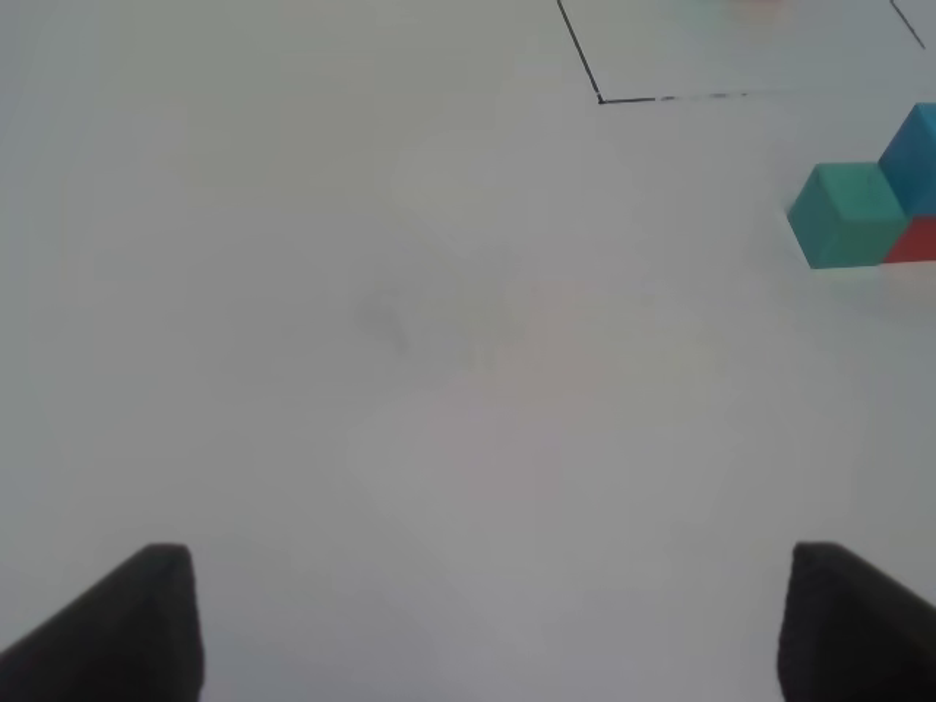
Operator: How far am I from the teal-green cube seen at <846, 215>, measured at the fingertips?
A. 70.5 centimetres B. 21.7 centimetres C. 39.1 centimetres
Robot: C
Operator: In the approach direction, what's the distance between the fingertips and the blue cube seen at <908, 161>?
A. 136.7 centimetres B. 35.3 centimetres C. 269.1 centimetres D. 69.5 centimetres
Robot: B
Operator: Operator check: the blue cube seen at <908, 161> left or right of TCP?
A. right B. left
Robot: A
